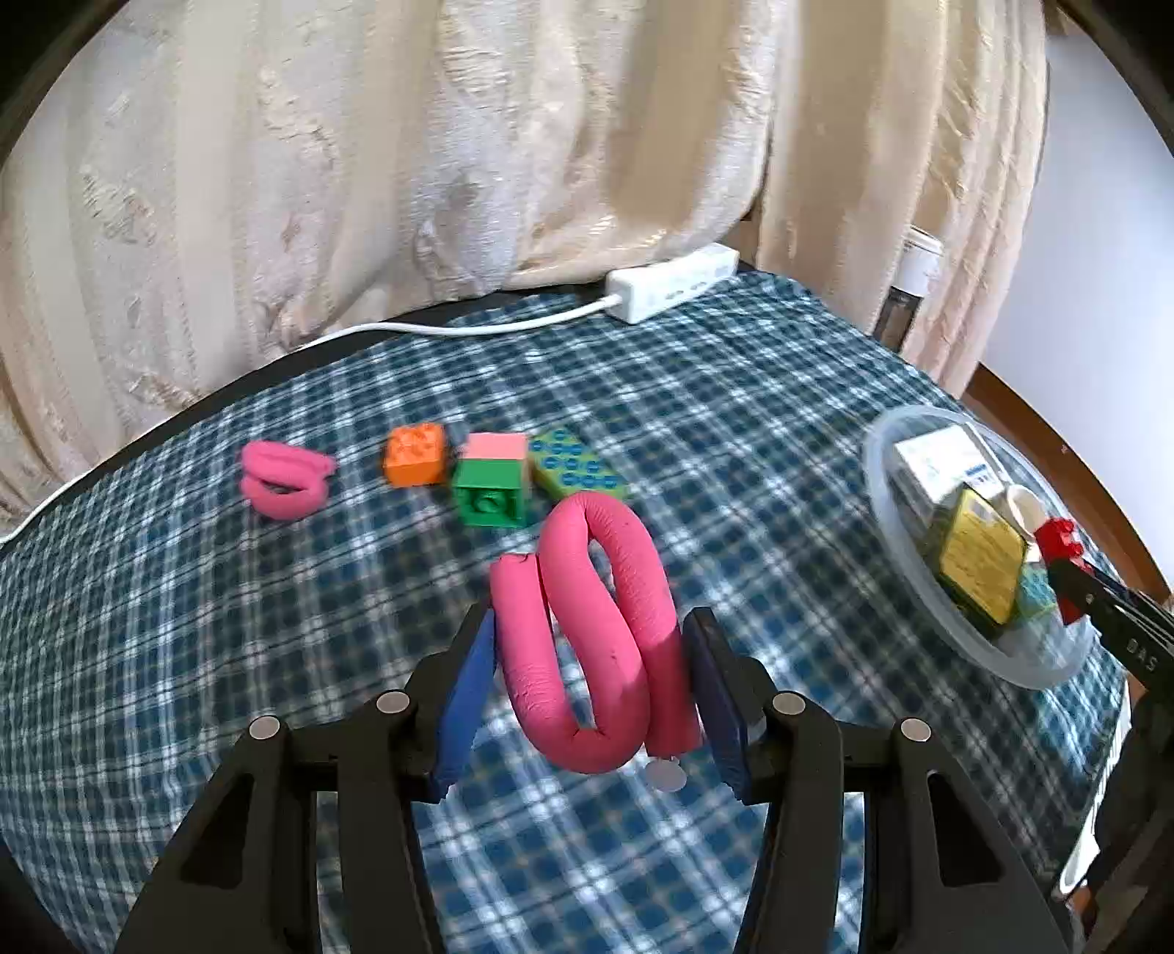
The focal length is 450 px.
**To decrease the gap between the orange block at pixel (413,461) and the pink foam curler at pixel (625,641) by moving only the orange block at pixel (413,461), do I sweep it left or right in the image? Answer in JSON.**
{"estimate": "right"}

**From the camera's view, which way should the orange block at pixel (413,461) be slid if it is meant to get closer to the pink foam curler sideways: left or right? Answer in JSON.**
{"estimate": "right"}

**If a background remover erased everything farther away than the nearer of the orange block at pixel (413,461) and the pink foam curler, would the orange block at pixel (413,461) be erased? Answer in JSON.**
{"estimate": "yes"}

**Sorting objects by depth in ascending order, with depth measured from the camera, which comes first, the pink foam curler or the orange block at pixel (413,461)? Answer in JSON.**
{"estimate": "the pink foam curler"}

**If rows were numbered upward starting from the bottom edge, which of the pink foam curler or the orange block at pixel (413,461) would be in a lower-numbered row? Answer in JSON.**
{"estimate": "the pink foam curler"}

